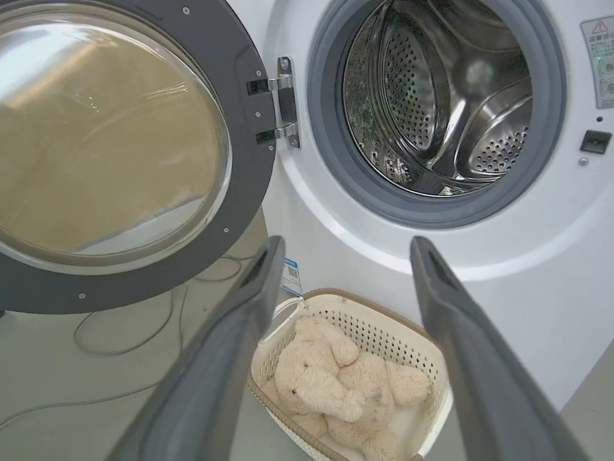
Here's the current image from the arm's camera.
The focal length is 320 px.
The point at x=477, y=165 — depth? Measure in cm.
Looks like 70.5 cm.
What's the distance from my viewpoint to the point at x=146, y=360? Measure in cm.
It's 69.9 cm away.
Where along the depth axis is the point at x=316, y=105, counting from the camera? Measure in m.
About 0.472 m from the camera.
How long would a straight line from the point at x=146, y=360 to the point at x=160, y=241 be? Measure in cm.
About 41.4 cm, straight-line.
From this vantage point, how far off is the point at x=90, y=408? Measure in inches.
Roughly 24.3 in.
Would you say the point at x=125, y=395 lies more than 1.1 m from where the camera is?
no
